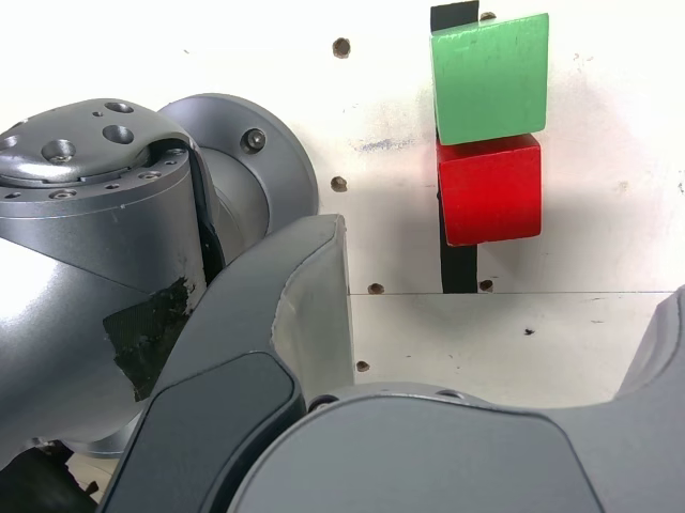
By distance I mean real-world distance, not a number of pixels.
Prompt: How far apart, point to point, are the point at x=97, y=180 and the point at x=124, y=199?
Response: 10 millimetres.

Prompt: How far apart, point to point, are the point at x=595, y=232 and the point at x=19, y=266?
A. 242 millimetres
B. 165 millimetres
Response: A

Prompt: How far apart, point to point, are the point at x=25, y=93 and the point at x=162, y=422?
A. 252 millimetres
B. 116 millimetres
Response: A

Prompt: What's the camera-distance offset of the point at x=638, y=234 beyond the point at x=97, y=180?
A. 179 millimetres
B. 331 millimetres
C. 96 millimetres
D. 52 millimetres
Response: C

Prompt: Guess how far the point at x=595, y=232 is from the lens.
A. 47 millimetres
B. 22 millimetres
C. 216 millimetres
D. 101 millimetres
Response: C

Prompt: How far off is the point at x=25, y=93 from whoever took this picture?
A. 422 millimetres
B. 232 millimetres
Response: B

